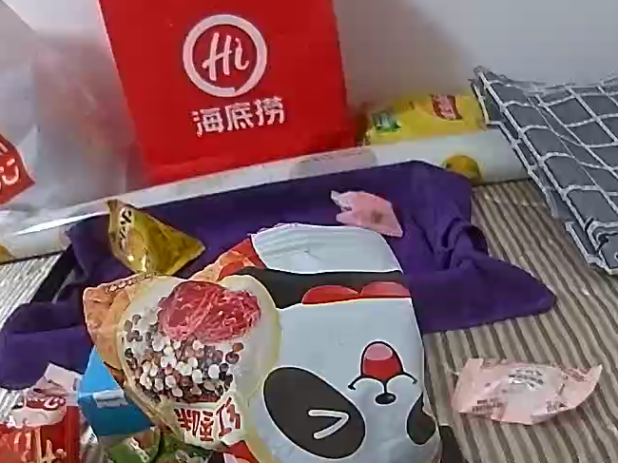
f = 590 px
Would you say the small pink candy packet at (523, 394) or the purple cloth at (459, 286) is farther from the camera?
The purple cloth

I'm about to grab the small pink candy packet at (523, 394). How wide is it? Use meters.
0.032 m

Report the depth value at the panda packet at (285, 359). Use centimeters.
8.7 cm

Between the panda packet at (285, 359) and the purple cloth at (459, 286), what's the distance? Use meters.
0.286 m

